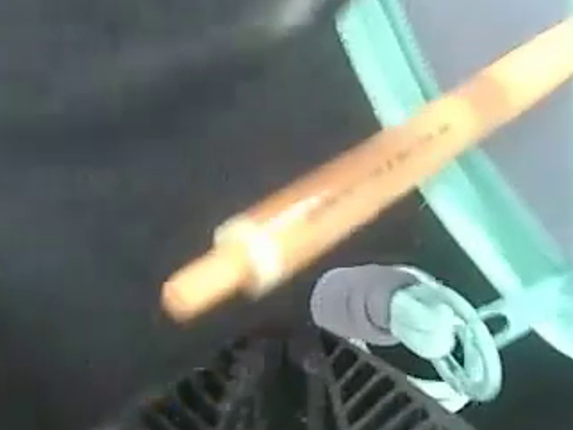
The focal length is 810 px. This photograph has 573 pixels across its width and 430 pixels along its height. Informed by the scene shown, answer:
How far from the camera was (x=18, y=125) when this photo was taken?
0.262 m

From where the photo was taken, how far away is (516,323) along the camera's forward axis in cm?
14.8

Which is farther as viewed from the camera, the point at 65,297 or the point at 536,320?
the point at 65,297

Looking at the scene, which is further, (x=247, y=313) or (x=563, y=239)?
(x=247, y=313)

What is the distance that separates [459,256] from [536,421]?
6.1 centimetres

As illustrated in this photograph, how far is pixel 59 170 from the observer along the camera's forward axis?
0.261 m

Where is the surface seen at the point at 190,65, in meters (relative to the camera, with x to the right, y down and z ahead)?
(-0.031, -0.048, 0.267)

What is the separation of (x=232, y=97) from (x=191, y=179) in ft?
0.099

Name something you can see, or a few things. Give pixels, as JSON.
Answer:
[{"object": "pencil", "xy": [404, 154]}]

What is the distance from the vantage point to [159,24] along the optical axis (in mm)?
267

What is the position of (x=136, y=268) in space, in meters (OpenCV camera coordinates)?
(-0.047, 0.017, 0.260)

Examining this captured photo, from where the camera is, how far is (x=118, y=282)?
25.9 cm

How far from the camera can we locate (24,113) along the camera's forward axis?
26.2 cm

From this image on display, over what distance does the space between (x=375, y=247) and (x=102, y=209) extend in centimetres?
8.8

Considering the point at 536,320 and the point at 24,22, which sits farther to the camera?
the point at 24,22

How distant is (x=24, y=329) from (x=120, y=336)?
0.095 feet

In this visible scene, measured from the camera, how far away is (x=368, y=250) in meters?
0.264

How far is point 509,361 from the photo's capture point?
0.866 ft
